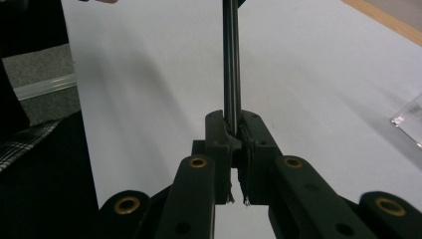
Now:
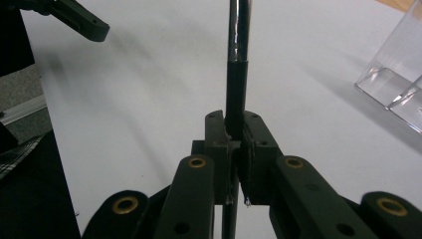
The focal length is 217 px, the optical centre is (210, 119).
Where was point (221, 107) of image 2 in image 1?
hidden
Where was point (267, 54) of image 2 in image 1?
[302, 75]
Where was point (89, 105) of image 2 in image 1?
[121, 96]
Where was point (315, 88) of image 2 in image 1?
[349, 116]
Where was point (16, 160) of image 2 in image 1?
[34, 141]
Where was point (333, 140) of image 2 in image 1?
[367, 172]
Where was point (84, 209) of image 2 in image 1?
hidden
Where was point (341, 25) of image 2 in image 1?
[376, 59]
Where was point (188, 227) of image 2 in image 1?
on the gripper
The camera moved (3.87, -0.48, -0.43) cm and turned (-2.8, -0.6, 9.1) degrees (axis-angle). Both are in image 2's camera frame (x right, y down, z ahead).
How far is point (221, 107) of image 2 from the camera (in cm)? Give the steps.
Match in image 1: hidden, so can't triangulate
Estimated depth ≈ 24.4 cm
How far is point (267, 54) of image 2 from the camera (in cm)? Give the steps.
Match in image 1: (302, 75)
Lens distortion: small
Corrected for the turn = (302, 75) rotated by (2.8, 0.6, -9.1) degrees = (297, 49)
Shift in x = 297 - 267 = 30 px
Pixels from centre = 297 - 210 = 87 px
Depth = (focal length * move right - pixels from centre * move ahead) / shift = (217 * 3.87 - 87 * (-0.43)) / 30 = (839.79 - (-37.41)) / 30 = 877.2 / 30 = 29.2 cm
